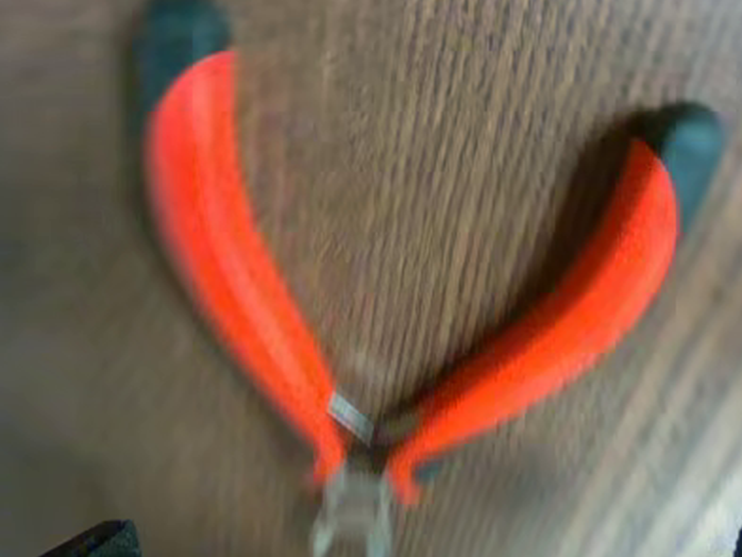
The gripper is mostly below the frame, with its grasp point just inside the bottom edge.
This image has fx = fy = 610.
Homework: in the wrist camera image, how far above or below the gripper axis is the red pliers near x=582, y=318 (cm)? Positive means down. -3.0
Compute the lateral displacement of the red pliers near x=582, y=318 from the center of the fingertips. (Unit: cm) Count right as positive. 2.6
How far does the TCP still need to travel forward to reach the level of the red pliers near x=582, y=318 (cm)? 2.2
